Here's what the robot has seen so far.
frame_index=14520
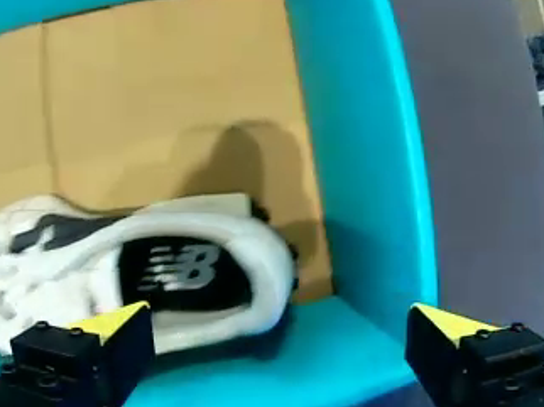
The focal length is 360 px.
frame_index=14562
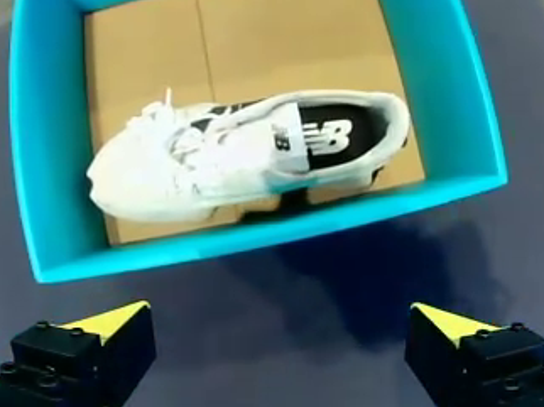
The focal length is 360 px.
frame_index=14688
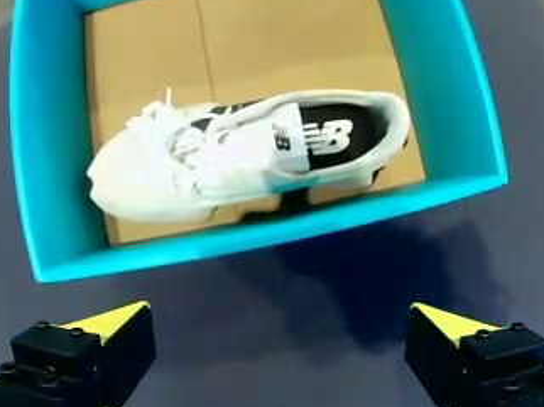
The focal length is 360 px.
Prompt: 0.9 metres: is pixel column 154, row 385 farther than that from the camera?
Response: no

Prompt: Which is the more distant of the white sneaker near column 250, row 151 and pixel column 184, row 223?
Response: pixel column 184, row 223

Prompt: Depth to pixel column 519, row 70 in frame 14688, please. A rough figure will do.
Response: 0.38 metres

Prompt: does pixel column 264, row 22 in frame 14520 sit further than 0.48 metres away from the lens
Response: no

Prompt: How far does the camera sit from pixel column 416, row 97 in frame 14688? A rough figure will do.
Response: 0.35 metres

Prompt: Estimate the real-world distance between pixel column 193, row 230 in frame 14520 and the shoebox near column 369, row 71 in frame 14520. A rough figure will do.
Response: 0.12 metres

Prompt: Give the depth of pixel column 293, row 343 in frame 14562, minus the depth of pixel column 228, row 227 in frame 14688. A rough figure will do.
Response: 0.06 metres

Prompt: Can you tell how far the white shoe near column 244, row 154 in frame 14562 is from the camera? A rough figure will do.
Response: 0.26 metres

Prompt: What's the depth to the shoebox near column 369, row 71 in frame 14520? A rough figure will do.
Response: 0.17 metres

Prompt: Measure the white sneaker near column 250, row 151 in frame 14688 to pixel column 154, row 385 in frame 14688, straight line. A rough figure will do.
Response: 0.31 metres

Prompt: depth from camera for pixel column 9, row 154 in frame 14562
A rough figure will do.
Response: 0.36 metres

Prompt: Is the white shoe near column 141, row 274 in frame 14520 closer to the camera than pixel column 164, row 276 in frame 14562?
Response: yes

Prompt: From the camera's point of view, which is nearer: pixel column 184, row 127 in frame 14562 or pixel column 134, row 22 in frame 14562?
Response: pixel column 184, row 127 in frame 14562

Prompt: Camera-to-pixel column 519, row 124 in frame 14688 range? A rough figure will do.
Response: 0.38 metres

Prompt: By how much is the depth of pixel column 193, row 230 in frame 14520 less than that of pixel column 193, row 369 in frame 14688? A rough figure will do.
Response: 0.19 metres

